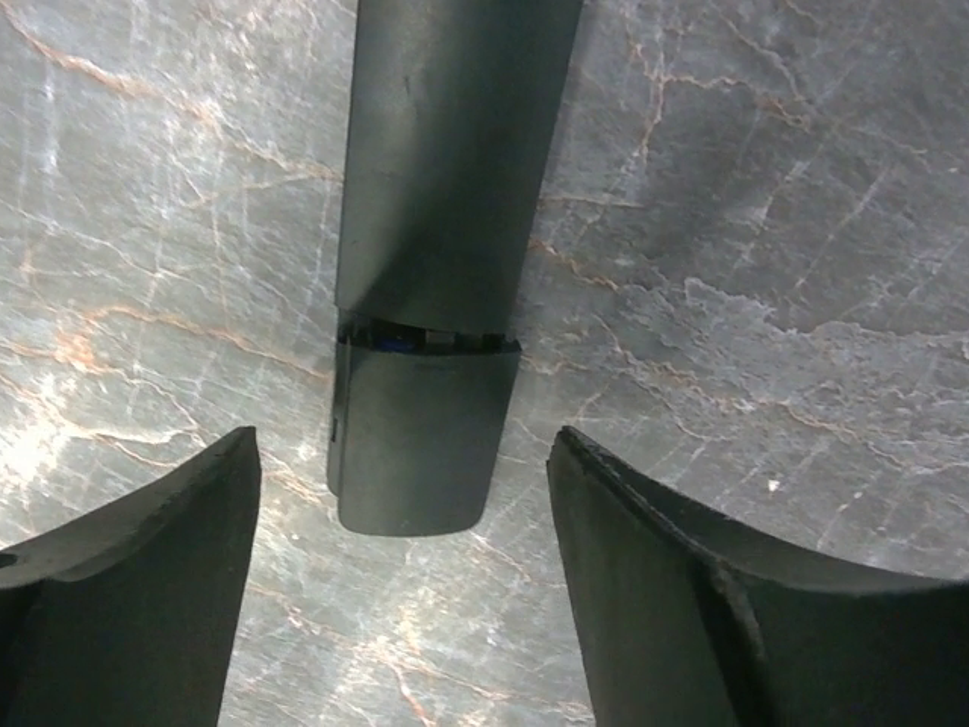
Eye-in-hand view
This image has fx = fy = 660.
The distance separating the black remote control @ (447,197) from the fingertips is 6 centimeters.
